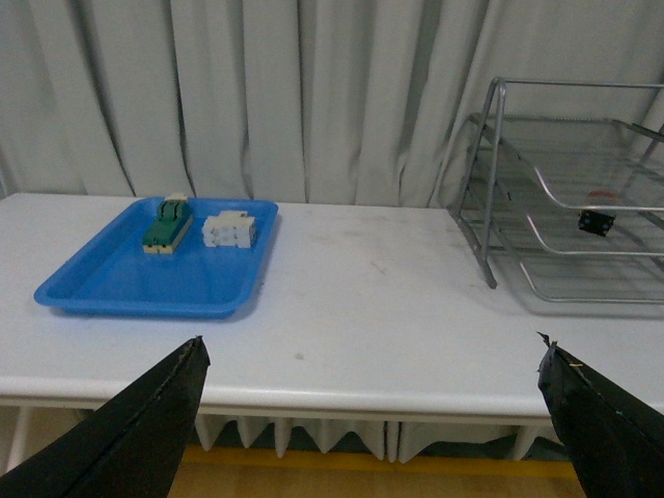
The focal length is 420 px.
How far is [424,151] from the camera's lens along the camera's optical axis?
738mm

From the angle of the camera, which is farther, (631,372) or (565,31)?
(565,31)

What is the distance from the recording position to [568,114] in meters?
0.66

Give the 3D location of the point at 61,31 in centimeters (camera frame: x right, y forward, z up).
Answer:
(-42.7, 64.9, 35.4)

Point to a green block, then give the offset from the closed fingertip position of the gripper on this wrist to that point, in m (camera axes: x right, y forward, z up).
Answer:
(166, 226), offset (-0.274, 0.562, 0.067)

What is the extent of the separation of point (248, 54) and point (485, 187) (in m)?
0.45

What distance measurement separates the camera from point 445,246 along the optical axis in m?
0.69

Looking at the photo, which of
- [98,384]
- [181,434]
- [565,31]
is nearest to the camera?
[181,434]

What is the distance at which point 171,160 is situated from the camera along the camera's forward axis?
776 mm

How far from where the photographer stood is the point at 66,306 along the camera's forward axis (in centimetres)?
49.0

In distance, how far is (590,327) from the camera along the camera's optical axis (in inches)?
20.67

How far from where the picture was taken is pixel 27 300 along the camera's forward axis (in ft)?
1.77

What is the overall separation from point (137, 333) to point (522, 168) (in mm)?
506

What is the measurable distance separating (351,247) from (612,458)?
602 mm

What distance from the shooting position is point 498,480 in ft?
3.71

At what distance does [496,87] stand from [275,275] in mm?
421

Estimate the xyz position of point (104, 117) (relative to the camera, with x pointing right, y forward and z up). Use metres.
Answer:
(-0.408, 0.736, 0.247)

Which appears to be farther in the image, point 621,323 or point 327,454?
point 327,454
